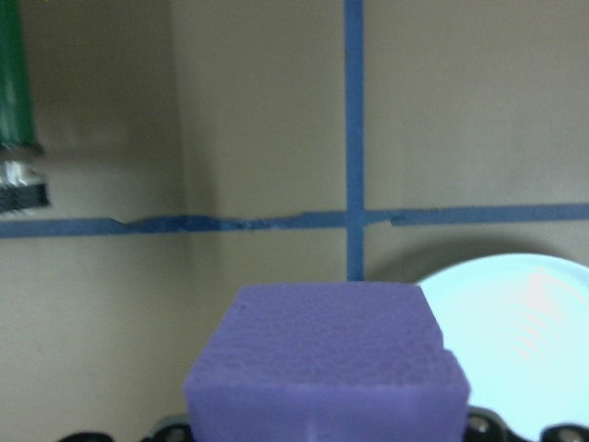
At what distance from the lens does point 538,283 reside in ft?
0.89

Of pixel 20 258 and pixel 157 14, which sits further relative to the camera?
pixel 20 258

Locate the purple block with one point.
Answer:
(326, 364)

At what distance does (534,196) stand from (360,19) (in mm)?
142

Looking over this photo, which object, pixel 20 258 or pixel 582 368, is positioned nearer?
pixel 20 258

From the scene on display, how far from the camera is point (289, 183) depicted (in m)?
0.26

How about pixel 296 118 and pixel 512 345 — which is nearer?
pixel 296 118

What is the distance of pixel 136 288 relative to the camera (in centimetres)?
26.7

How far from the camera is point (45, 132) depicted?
24.5 centimetres

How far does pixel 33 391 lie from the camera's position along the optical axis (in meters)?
0.28

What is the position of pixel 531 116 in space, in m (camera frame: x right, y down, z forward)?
(0.132, -0.058, 0.251)

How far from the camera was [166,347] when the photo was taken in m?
0.28

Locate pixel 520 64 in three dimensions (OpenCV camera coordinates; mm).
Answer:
(123, -85, 244)

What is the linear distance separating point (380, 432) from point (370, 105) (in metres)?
0.19

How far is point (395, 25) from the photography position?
23.8 centimetres

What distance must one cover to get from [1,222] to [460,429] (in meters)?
0.26

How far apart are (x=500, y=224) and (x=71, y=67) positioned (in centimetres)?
25.5

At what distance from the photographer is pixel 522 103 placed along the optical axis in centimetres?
24.9
